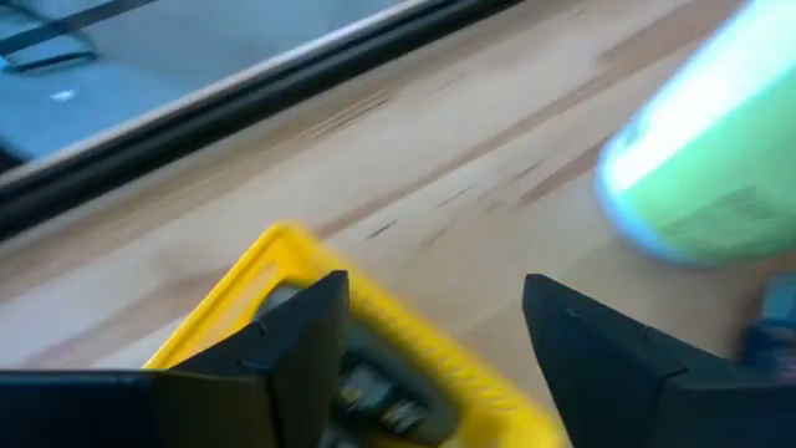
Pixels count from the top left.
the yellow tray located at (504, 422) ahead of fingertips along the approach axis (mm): 42
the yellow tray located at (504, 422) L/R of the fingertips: right
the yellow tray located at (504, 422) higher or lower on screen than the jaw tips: lower
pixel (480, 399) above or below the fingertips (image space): below
